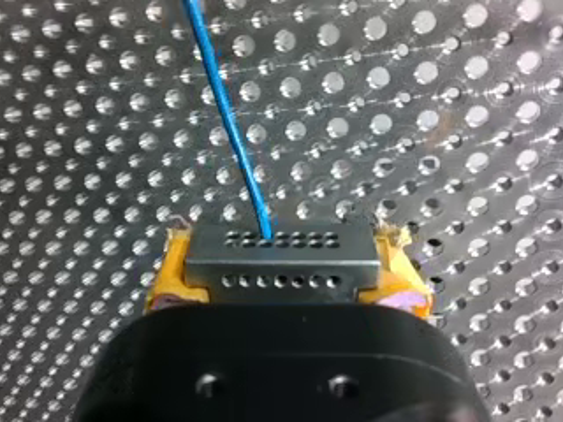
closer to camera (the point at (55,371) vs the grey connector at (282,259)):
the grey connector at (282,259)
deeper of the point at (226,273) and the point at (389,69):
the point at (389,69)
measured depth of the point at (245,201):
270 millimetres
